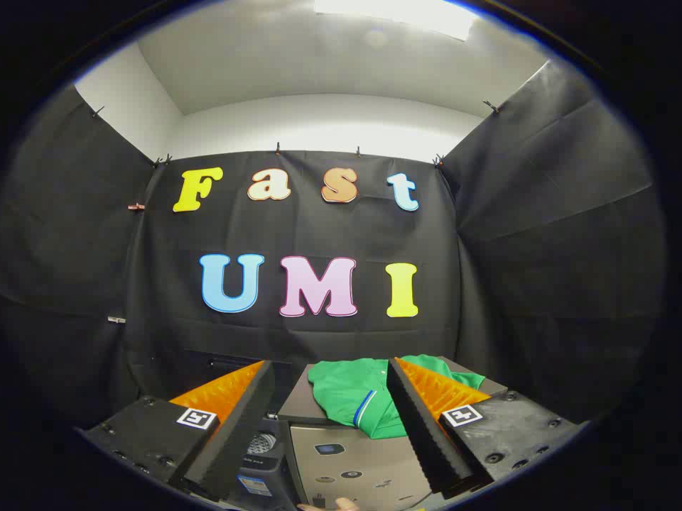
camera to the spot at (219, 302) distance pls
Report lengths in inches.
Around 36 inches.

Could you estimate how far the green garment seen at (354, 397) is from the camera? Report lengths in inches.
Around 12 inches.

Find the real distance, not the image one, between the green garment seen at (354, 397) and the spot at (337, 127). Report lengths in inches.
Looks like 65 inches.

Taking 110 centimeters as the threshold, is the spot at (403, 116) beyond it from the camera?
Yes

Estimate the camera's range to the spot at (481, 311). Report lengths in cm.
About 92 centimeters.

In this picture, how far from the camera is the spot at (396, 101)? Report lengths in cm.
156 centimeters or so.

